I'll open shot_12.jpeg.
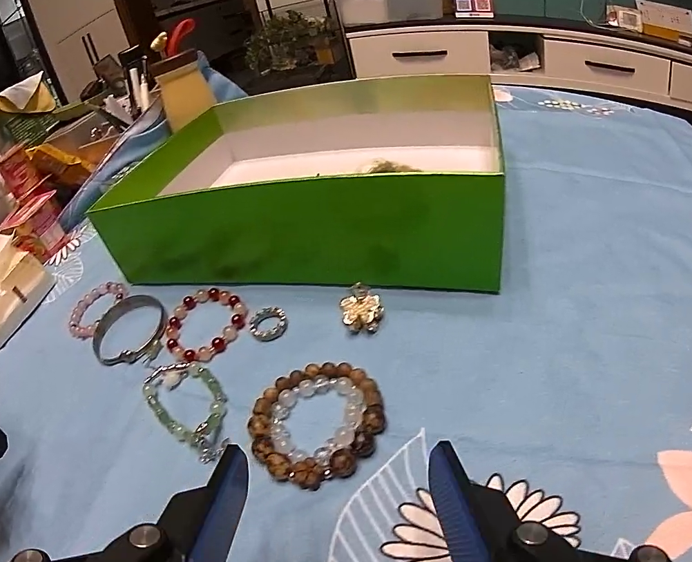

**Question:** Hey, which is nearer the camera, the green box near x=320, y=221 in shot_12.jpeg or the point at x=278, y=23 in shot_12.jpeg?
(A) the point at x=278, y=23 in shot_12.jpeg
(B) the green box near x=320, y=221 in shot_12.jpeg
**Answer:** (B)

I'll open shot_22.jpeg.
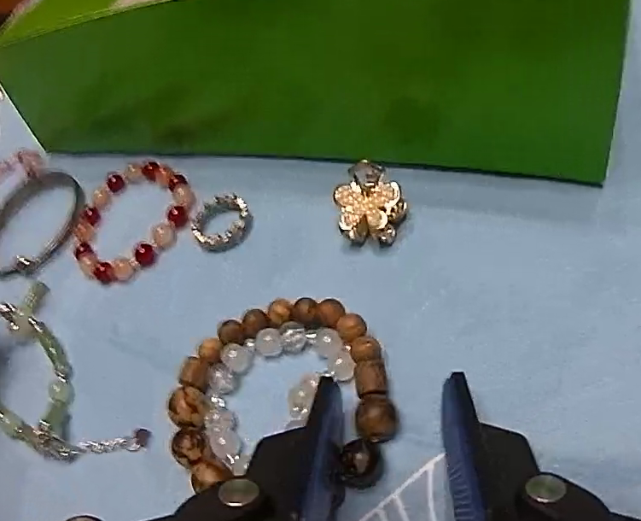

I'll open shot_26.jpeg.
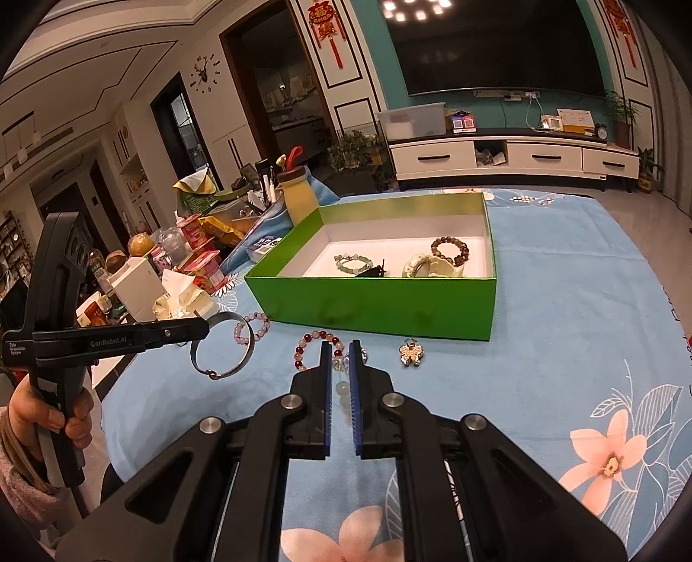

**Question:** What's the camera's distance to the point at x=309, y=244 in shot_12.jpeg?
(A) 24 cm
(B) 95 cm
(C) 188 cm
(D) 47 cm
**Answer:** (A)

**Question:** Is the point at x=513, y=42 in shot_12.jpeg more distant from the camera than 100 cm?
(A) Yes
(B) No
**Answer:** (A)

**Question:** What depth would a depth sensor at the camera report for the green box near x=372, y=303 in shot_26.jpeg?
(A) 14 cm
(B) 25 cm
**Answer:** (B)

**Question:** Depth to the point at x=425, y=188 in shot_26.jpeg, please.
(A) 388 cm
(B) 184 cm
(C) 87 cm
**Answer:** (B)

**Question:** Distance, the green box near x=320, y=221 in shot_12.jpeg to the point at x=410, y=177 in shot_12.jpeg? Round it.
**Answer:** 6 cm

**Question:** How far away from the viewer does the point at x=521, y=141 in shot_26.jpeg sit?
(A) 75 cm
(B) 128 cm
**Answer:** (B)

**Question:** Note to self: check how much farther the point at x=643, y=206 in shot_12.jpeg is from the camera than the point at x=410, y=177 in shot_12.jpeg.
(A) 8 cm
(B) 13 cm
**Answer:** (A)

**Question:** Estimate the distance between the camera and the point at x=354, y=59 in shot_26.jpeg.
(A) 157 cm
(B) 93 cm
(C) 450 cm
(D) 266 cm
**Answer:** (A)

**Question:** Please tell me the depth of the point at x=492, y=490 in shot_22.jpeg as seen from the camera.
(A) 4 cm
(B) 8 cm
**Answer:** (B)

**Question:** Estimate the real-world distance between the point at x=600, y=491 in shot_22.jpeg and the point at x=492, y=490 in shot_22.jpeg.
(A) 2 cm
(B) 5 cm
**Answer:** (B)

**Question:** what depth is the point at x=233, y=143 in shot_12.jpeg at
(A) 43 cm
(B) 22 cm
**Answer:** (A)

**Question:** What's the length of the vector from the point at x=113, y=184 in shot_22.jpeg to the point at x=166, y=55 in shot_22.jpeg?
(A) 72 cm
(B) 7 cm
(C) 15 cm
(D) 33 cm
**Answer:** (B)

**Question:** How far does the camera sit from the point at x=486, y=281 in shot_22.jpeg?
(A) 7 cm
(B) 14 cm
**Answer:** (B)

